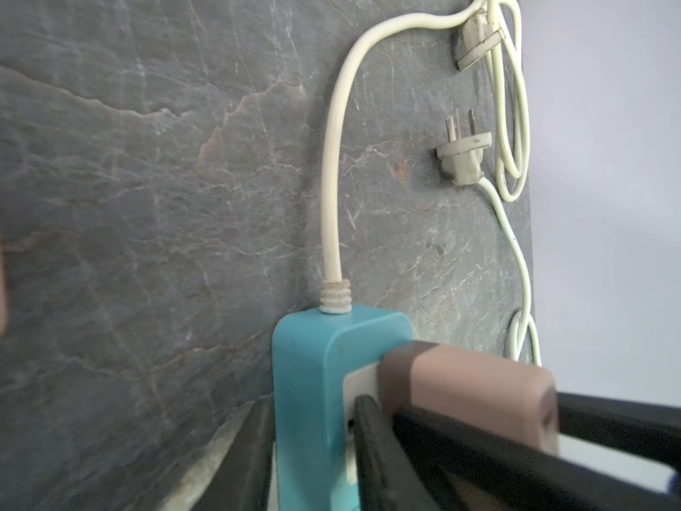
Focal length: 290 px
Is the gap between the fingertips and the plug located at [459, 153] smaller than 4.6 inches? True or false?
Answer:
False
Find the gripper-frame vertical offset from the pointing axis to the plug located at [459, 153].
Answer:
Up by 2.3 inches
